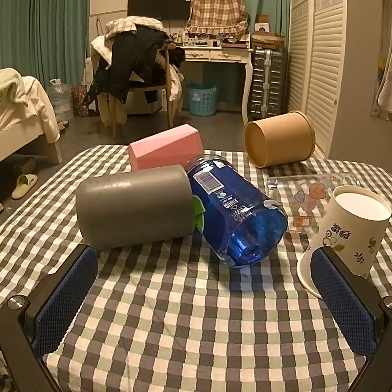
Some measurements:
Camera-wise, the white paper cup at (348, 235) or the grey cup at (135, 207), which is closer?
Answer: the white paper cup
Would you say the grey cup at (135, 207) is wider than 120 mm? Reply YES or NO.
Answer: NO
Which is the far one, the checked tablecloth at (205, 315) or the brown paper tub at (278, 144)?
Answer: the brown paper tub
